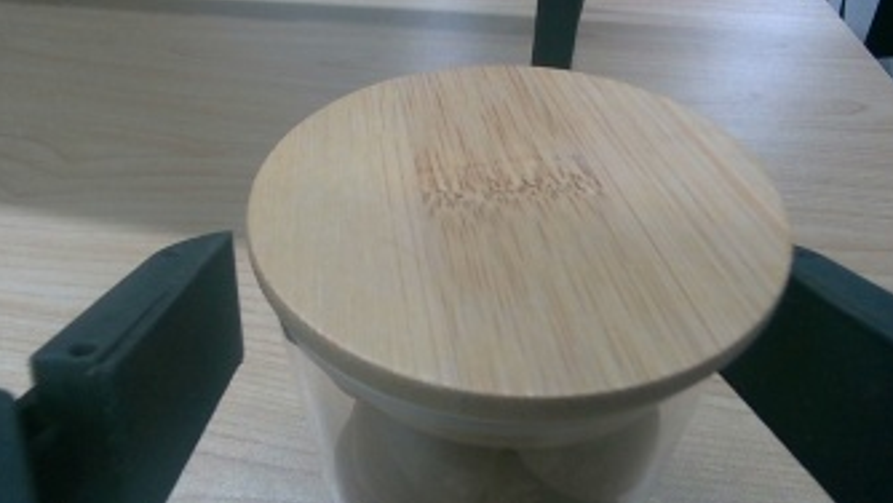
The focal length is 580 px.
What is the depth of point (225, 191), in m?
0.217
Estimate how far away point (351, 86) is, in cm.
28.4
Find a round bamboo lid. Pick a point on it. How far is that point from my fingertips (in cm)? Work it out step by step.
Where the fingertips would meet: pixel (470, 256), depth ≈ 11.2 cm
Round bamboo lid: pixel (522, 236), depth ≈ 7.1 cm
Ahead = object depth - fingertip depth = 7.1 - 11.2 = -4.1 cm
Right of the fingertips ≈ 0.3 cm
Down from the fingertips ≈ -0.5 cm
Straight-line distance = √(ahead² + right² + down²) = √((-4.1)² + 0.3² + (-0.5)²) = 4.1 cm
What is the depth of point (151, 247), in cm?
19.3
